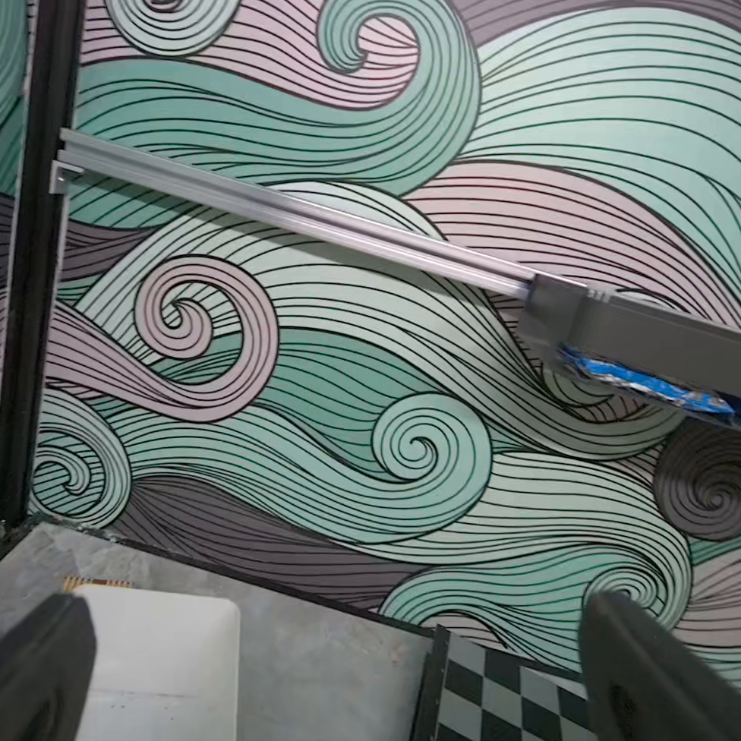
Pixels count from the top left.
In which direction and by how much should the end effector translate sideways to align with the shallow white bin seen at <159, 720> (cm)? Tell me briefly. 14.1cm to the left, more or less.
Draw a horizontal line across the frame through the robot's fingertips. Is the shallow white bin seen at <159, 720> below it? Yes.
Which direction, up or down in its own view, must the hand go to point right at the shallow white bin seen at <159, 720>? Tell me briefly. Needs to go down.
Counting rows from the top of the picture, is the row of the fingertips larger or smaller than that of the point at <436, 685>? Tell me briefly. The row number is smaller for the fingertips.
